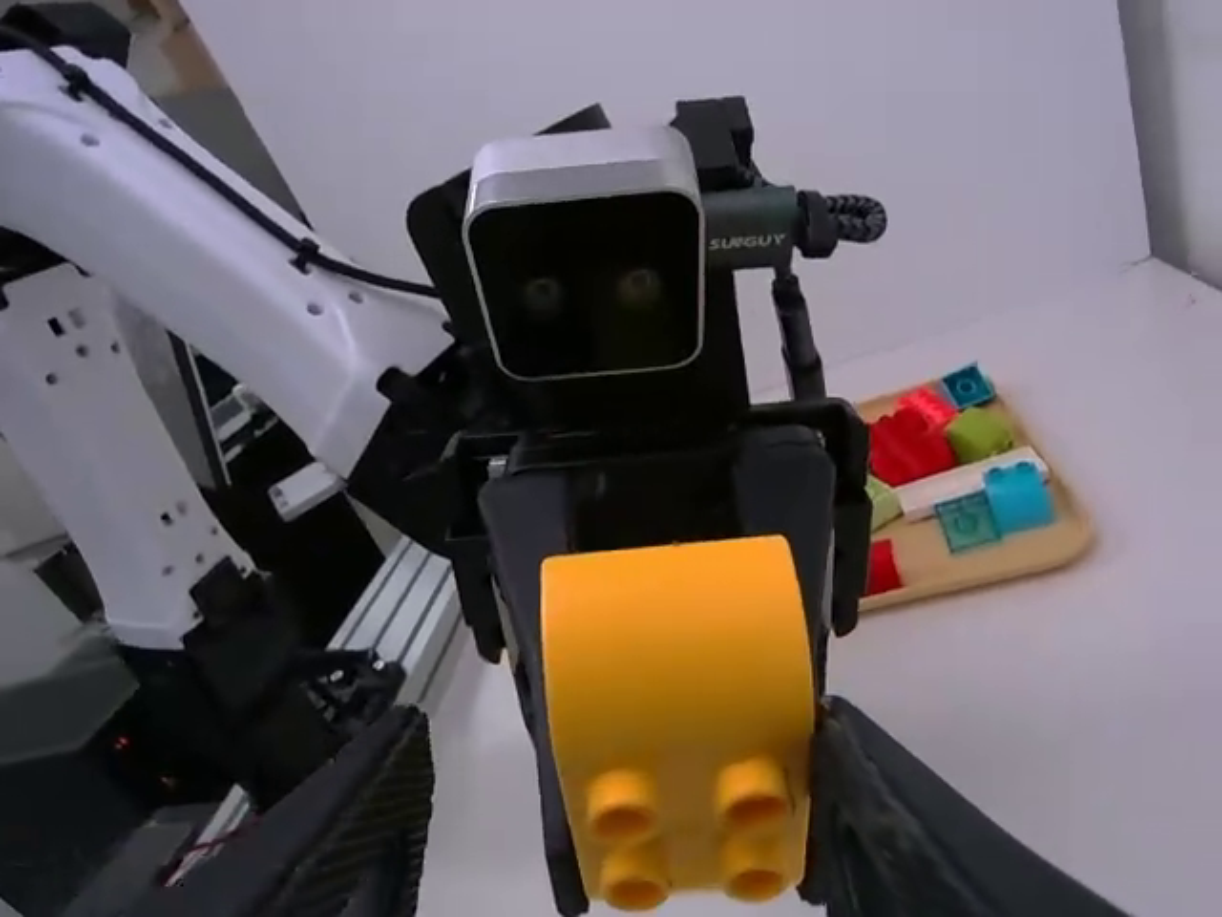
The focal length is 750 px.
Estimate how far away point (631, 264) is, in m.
0.135
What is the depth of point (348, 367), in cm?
26.2
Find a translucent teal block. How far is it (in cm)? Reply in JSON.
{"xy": [1020, 497], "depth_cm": 47.1}
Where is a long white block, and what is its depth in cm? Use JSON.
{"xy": [965, 484], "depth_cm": 51.4}
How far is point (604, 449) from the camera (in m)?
0.165
